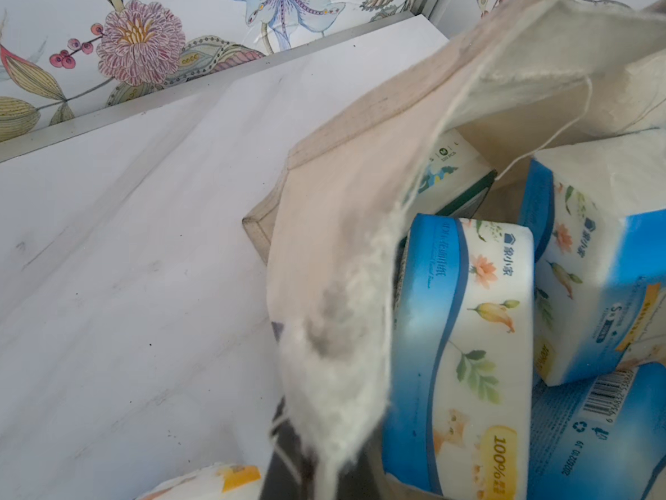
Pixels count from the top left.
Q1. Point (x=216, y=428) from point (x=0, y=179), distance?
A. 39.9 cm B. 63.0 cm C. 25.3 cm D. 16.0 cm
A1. C

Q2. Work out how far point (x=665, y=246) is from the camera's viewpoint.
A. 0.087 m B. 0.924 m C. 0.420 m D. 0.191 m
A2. D

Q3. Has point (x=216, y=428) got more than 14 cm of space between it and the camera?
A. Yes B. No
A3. A

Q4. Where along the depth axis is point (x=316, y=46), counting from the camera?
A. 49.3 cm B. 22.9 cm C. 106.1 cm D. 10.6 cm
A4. A

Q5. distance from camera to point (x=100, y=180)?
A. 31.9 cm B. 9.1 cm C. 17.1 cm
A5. A

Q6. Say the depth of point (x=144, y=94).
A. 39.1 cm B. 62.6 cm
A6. A

